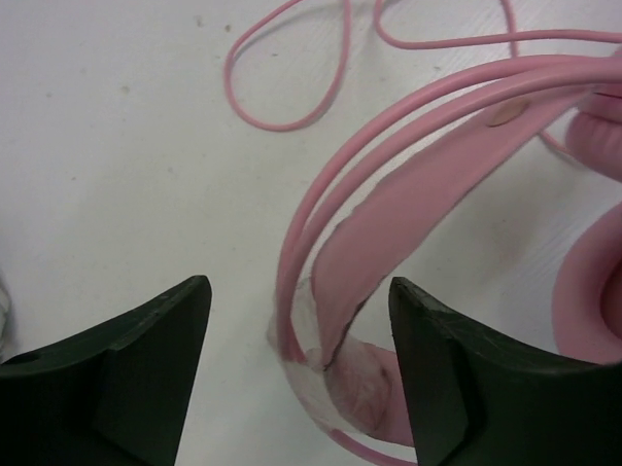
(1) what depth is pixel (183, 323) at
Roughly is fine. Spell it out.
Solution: twelve centimetres
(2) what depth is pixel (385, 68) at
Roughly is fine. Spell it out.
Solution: thirty-one centimetres
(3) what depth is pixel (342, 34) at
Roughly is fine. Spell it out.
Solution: thirty-two centimetres
